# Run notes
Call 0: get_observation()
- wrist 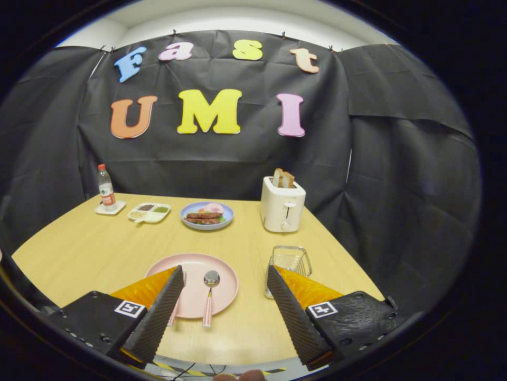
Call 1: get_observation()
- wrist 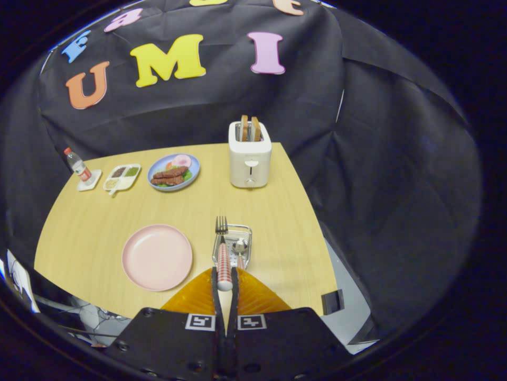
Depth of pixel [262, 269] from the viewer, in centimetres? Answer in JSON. {"estimate_cm": 37.0}
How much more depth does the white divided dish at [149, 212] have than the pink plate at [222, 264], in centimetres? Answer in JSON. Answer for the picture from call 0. {"estimate_cm": 20.6}
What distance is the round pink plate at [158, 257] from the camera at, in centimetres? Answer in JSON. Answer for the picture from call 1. {"estimate_cm": 35.0}
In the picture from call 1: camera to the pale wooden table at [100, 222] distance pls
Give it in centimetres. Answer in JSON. {"estimate_cm": 38.9}
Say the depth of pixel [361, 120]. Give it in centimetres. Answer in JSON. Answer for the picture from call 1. {"estimate_cm": 64.1}
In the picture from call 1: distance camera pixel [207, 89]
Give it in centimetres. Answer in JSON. {"estimate_cm": 61.9}
